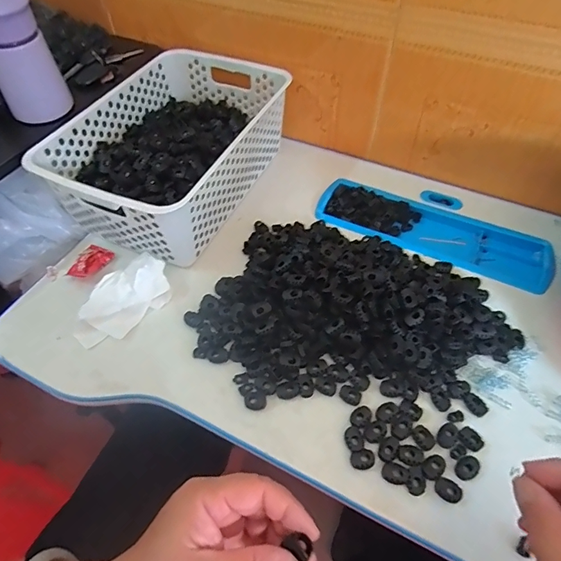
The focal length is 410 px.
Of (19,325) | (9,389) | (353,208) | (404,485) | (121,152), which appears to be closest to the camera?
(404,485)

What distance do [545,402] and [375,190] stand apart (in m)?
0.34

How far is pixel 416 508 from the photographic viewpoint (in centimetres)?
34.3

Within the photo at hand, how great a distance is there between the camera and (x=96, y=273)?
493 millimetres

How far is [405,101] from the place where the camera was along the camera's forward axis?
1.791 ft

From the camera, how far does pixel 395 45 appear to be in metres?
0.50

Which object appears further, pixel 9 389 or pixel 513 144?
pixel 9 389

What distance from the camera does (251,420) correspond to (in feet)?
1.27

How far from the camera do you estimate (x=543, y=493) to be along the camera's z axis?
248mm

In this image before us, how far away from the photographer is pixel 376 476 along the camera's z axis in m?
0.35

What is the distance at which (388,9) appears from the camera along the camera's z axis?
0.48m

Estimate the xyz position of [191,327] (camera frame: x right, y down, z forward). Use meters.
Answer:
(-0.098, 0.051, 0.447)

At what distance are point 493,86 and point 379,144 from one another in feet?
0.53

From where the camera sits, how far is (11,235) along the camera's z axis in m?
0.51

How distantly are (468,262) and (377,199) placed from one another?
0.476 feet

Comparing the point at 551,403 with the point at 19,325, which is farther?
the point at 19,325

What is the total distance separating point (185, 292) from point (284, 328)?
0.14 meters

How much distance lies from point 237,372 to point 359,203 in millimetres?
294

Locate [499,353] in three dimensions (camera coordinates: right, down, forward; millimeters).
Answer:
(227, 76, 423)

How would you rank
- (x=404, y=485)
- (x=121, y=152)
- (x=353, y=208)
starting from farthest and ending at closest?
(x=353, y=208) > (x=121, y=152) > (x=404, y=485)

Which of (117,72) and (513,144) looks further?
(117,72)

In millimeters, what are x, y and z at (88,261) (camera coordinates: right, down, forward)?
(-229, -23, 486)

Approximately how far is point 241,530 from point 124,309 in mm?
278
